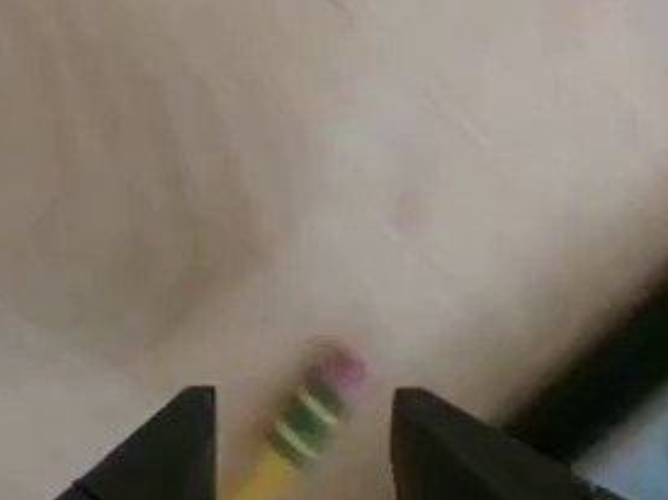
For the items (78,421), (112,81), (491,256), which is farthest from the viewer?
(491,256)

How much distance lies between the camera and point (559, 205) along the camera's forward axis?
14.0 centimetres

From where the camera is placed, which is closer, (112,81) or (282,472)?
(112,81)

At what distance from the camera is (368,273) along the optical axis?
0.421 ft

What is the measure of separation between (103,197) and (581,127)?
0.08 m

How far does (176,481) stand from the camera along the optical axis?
73 millimetres

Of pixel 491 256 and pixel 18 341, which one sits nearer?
pixel 18 341

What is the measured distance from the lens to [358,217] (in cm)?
12.3

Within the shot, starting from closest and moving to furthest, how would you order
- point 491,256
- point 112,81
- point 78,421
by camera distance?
point 112,81, point 78,421, point 491,256

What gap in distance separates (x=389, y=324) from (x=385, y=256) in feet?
0.04

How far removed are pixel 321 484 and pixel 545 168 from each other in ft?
0.23

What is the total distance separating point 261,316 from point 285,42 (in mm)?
42

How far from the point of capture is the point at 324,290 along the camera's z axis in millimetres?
126

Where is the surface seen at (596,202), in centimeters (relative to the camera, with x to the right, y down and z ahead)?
(4.5, -0.8, 14.3)

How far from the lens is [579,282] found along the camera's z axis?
0.494 ft

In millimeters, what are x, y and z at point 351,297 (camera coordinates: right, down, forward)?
(2, 8, 129)

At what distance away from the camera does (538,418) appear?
0.16 meters

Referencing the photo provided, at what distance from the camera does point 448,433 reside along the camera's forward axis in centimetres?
8.9

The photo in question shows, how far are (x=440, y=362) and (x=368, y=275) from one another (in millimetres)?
27

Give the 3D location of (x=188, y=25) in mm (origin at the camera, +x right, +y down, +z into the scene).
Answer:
(-18, -28, 98)

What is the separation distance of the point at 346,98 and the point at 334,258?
0.03m

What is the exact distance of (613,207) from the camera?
0.476 feet
